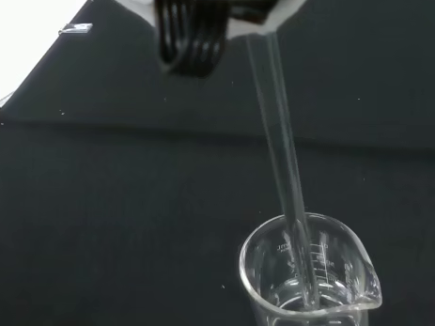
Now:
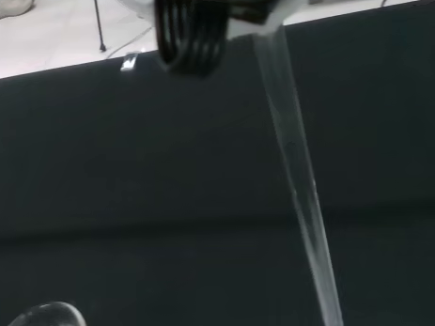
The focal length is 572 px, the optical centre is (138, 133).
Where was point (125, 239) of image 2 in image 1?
[352, 161]
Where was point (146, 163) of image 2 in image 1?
[376, 79]
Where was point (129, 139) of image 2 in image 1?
[351, 49]
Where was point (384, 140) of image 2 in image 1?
out of view
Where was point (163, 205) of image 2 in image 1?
[403, 130]
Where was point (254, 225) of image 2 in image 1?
out of view
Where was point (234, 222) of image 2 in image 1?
out of view
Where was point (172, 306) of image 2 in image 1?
[421, 249]
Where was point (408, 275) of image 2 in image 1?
out of view
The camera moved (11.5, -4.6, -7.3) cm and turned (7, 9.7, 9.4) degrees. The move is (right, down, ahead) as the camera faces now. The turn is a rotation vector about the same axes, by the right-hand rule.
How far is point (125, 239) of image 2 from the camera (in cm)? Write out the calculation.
Match in image 1: (352, 161)
Lens distortion: small
Corrected for the turn = (352, 161) rotated by (-7, -9.7, -9.4) degrees = (256, 202)
Disparity in x = 256 − 125 = 131 px
Pixels from centre = 256 − 138 = 118 px
Depth = (focal length × move right − pixels from centre × move ahead) / disparity = (572 × 11.5 − 118 × (-7.3)) / 131 = (6578 − (-861.4)) / 131 = 7439.4 / 131 = 56.8 cm
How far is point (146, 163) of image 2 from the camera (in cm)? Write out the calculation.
Match in image 1: (376, 79)
Lens distortion: small
Corrected for the turn = (376, 79) rotated by (-7, -9.7, -9.4) degrees = (262, 122)
Disparity in x = 262 − 146 = 116 px
Pixels from centre = 262 − 138 = 124 px
Depth = (focal length × move right − pixels from centre × move ahead) / disparity = (572 × 11.5 − 124 × (-7.3)) / 116 = (6578 − (-905.2)) / 116 = 7483.2 / 116 = 64.5 cm
